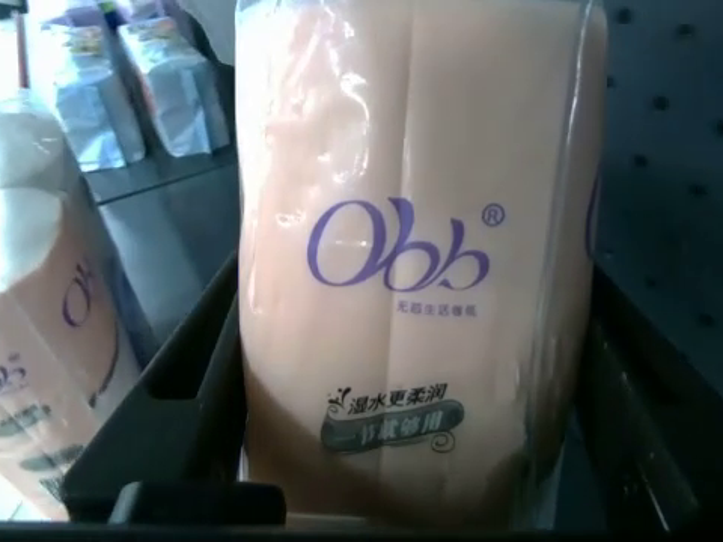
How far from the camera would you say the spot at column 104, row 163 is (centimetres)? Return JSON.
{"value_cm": 59.4}
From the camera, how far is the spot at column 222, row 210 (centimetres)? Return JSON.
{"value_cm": 53.7}
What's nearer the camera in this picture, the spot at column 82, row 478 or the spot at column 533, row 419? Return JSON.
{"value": "spot at column 82, row 478"}
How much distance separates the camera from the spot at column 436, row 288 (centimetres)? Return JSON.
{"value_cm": 7.8}
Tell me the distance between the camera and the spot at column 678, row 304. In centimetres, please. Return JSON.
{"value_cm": 22.2}
